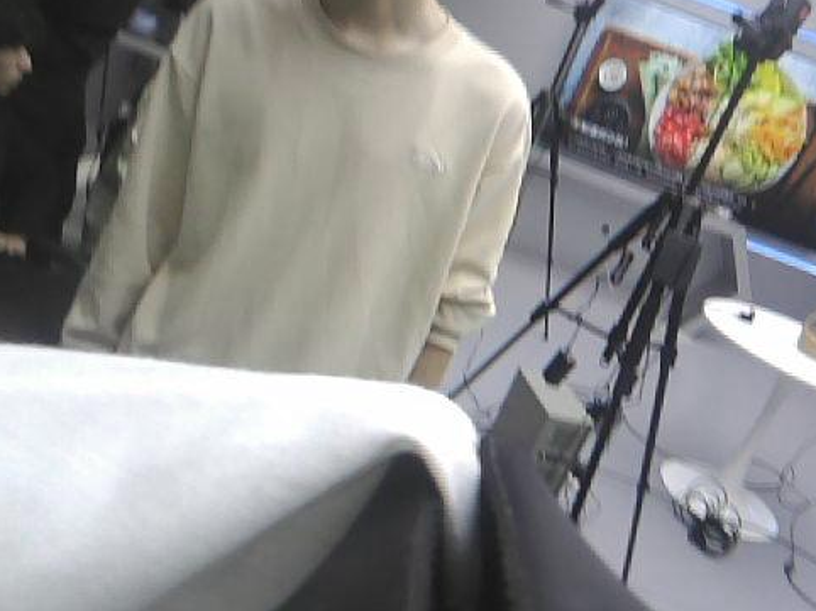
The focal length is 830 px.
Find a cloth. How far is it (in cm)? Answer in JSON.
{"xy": [312, 217], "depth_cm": 88.6}
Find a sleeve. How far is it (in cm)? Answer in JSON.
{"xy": [466, 305], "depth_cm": 99.7}
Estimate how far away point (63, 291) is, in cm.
151.2
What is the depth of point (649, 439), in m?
2.143
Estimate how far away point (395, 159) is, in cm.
87.7
